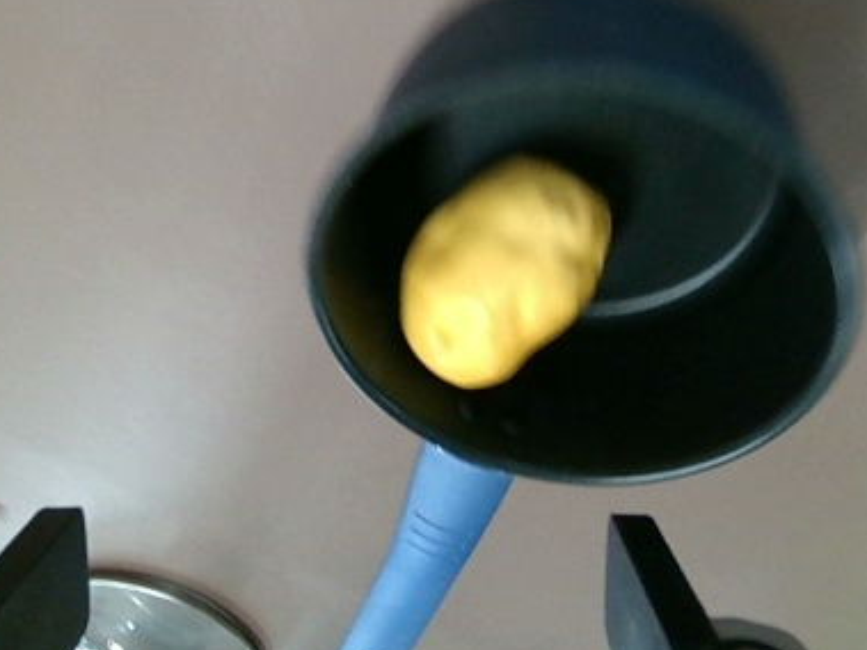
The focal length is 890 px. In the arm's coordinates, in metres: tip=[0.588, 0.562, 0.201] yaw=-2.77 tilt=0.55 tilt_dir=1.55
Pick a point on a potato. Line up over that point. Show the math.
Potato: at (508, 273)
Going straight down, the gripper lands at: (505, 51)
Error right in the picture: about 0.012 m
Error up in the picture: about -0.052 m
Picture right, in the arm's axes = (cos(yaw), sin(yaw)) = (cos(-2.77), sin(-2.77)) = (-0.932, -0.363)
Picture up, in the arm's axes = (-sin(yaw), cos(yaw)) = (0.363, -0.932)
Move = error right * picture right + error up * picture up = 0.012 * (-0.932, -0.363) + (-0.052) * (0.363, -0.932) = (-0.030, 0.044) m
New position = tip + move = (0.588, 0.562) + (-0.030, 0.044) = (0.558, 0.606) m
Distance to move = sqrt((-0.030)^2 + 0.044^2) = 0.053 m
Lined up before the move (within 0.02 m)? 0.053 >= 0.02, so no
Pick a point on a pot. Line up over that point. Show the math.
Pot: at (708, 365)
Going straight down, the gripper lands at: (505, 51)
Error right in the picture: about 0.089 m
Error up in the picture: about -0.100 m
Picture right, in the arm's axes = (cos(yaw), sin(yaw)) = (cos(-2.77), sin(-2.77)) = (-0.932, -0.363)
Picture up, in the arm's axes = (-sin(yaw), cos(yaw)) = (0.363, -0.932)
Move = error right * picture right + error up * picture up = 0.089 * (-0.932, -0.363) + (-0.100) * (0.363, -0.932) = (-0.119, 0.061) m
New position = tip + move = (0.588, 0.562) + (-0.119, 0.061) = (0.469, 0.623) m
Distance to move = sqrt((-0.119)^2 + 0.061^2) = 0.134 m
Lined up before the move (within 0.02 m)? 0.134 >= 0.02, so no
